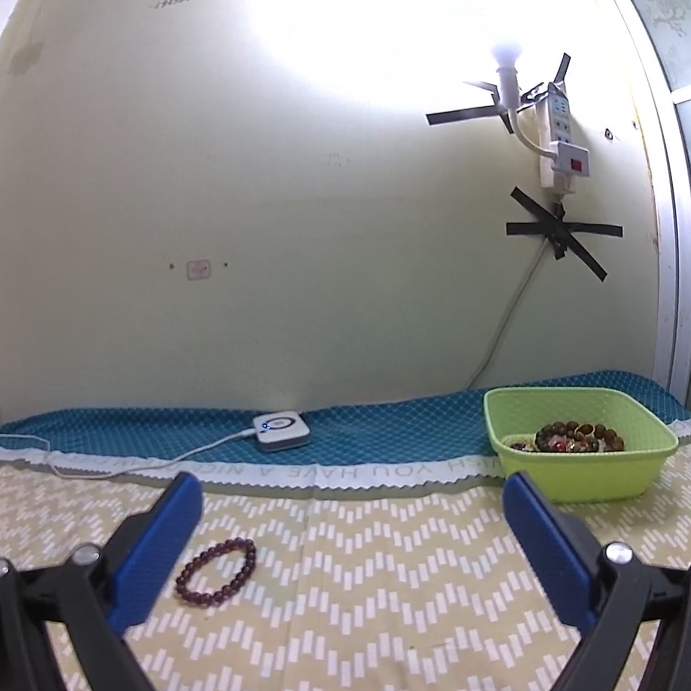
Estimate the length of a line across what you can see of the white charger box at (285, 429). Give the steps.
True size ≈ 6.4 cm
Endpoints: (254, 435), (308, 426)
Size in the image = sqrt((308 - 254)^2 + (435 - 426)^2) = 55 px
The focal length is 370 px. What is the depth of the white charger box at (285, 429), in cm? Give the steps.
Depth = focal length * true size / size in the image = 370 * 6.4 / 55 = 43.1 cm
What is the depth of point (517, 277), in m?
0.463
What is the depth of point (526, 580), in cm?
18.3
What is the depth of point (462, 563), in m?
0.209
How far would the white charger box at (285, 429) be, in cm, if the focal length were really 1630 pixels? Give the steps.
Depth = focal length * true size / size in the image = 1630 * 6.4 / 55 = 189.7 cm
